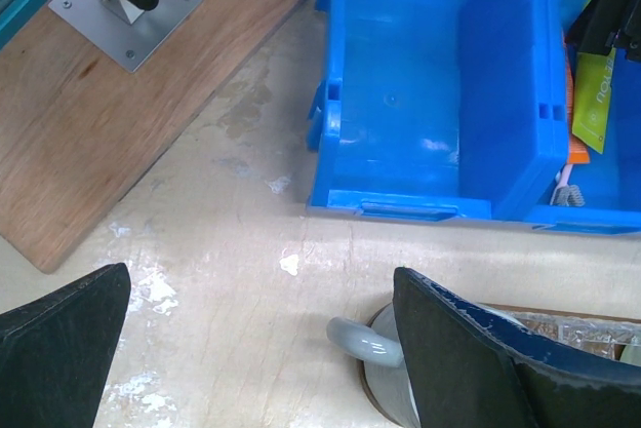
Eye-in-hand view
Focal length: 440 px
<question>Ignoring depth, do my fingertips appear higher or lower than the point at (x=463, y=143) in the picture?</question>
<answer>lower</answer>
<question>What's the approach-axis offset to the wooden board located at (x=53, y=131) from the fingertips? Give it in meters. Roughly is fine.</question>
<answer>0.21</answer>
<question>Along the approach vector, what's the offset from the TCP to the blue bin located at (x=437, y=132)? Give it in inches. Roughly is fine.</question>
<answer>9</answer>
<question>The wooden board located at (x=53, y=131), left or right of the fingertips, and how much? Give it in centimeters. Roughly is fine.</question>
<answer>18 left</answer>
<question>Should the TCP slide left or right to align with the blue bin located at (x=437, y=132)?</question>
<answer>right</answer>
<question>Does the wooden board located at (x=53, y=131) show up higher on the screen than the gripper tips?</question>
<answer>yes</answer>
